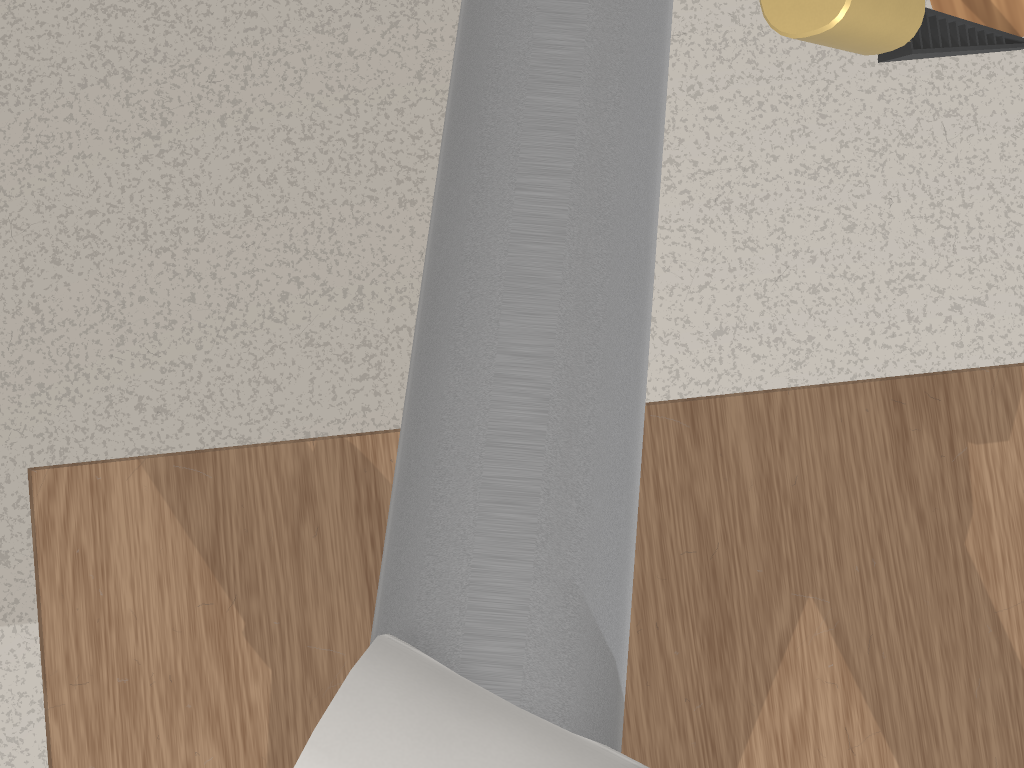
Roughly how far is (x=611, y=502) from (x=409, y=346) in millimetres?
1636

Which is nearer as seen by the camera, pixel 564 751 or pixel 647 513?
pixel 564 751

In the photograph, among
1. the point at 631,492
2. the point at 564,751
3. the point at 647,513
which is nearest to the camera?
the point at 564,751

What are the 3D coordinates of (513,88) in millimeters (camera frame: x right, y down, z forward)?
(0, -76, 755)

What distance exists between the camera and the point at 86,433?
228.8cm

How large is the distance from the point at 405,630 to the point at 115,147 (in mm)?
1745

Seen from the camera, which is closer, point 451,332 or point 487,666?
point 487,666

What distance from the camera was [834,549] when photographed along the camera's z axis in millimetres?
1328

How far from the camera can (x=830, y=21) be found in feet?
3.159

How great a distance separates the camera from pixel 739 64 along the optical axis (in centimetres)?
237.3

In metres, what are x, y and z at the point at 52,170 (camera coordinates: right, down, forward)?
(-0.366, -0.170, 2.345)

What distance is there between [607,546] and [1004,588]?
2.255 ft

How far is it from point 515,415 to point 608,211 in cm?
7.6

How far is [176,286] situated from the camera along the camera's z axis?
2320mm

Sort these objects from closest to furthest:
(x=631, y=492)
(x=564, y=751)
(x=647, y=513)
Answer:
(x=564, y=751)
(x=631, y=492)
(x=647, y=513)

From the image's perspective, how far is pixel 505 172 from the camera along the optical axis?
2.409ft

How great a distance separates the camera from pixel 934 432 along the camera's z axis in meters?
1.343

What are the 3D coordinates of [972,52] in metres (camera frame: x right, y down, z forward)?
(0.167, -0.120, 1.066)

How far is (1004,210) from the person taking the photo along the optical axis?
2342mm

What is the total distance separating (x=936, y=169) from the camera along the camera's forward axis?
235.1 cm

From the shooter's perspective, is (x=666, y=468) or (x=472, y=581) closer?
(x=472, y=581)

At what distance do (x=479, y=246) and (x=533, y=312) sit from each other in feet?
0.094

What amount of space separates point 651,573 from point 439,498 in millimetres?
664
